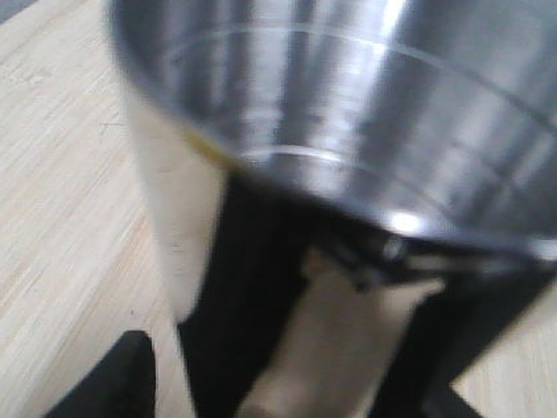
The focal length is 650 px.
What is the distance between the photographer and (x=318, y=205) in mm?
65

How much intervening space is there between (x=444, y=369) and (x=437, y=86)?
0.160ft

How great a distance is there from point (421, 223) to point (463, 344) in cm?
2.6

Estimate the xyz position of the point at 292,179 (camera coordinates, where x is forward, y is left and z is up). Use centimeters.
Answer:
(11.2, -0.2, 0.5)

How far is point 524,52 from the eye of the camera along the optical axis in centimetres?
10.6

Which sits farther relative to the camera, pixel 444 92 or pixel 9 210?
pixel 9 210

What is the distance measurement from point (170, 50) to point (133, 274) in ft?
0.347

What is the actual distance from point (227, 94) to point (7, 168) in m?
0.132

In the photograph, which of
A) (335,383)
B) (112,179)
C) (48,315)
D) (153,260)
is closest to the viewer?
(335,383)

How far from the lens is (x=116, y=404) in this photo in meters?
0.087

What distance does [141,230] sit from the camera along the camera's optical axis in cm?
20.3

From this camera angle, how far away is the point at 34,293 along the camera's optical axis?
17.5cm

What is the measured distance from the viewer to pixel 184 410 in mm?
161

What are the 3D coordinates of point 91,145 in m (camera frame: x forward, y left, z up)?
(0.229, 0.066, 0.022)

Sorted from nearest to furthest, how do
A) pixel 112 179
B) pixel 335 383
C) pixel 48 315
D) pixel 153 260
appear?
pixel 335 383
pixel 48 315
pixel 153 260
pixel 112 179

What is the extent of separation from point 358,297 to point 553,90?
0.184 ft

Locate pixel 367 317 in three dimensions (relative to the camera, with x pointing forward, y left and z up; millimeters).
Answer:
(74, -10, -12)

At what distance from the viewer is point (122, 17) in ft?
0.285

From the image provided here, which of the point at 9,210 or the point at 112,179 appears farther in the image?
the point at 112,179

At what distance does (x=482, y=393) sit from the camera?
7.16 inches

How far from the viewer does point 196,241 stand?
0.082m

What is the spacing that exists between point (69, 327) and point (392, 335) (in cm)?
11.6

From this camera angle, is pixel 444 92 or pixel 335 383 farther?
pixel 444 92
